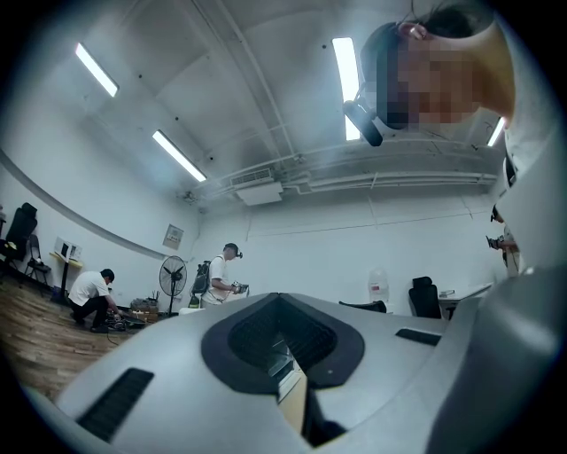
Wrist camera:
[INFO] depth reading for the point at (392, 277): 5.7 ft
[INFO] nearest pick (the point at (342, 243), the point at (366, 293)): the point at (366, 293)
[INFO] distance from the point at (342, 243) to the point at (278, 146): 7.2 ft
[INFO] the point at (362, 277) camera range: 6.3 ft
[INFO] the point at (278, 146) distance from viewpoint: 7.9 ft
